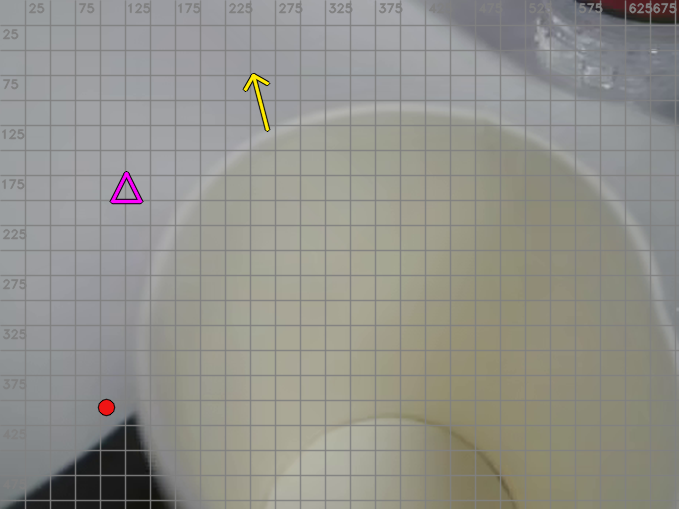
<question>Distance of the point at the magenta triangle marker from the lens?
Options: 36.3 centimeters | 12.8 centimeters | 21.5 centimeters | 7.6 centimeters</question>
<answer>21.5 centimeters</answer>
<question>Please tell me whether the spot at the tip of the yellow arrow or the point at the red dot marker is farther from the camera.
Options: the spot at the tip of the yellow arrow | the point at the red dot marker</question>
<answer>the spot at the tip of the yellow arrow</answer>
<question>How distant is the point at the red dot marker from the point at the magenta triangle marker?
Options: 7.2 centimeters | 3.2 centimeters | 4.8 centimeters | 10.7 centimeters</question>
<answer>7.2 centimeters</answer>
